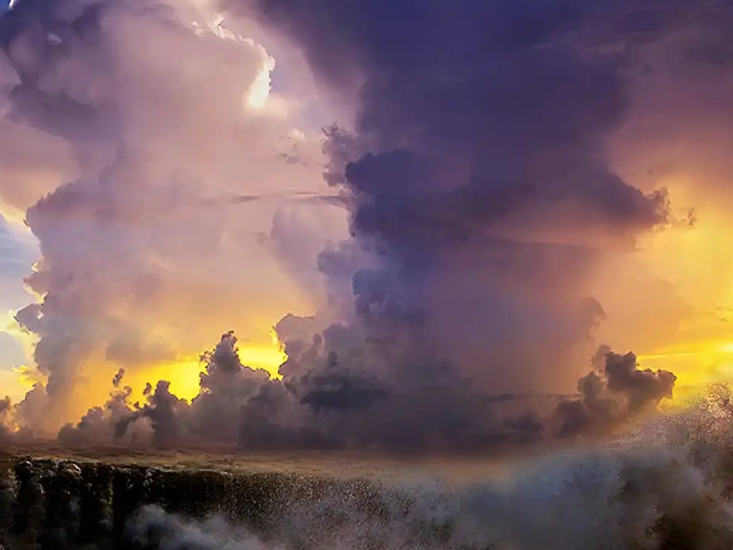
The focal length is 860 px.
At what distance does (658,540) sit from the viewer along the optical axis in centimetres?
1424

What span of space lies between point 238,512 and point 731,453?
34.9 feet

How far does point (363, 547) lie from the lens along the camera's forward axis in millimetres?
12643

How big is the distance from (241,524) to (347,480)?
239 cm

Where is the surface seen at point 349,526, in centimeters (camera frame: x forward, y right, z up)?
(1312, -25, -387)

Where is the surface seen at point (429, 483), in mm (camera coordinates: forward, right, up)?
(14582, 1094, -3567)

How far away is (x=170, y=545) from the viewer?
40.4ft

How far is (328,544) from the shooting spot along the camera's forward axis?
41.4 ft

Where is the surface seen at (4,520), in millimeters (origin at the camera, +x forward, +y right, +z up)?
(12163, -4985, -3418)

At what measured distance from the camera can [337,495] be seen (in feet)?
45.8

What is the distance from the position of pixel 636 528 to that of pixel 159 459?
28.0 feet

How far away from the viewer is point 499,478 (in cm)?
1484

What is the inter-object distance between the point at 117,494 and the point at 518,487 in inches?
253

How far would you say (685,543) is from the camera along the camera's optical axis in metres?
14.6

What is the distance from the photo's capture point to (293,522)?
43.0ft

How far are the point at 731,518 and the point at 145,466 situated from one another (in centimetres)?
1052

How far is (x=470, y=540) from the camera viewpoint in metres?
12.7

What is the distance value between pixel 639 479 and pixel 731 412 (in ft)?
18.1
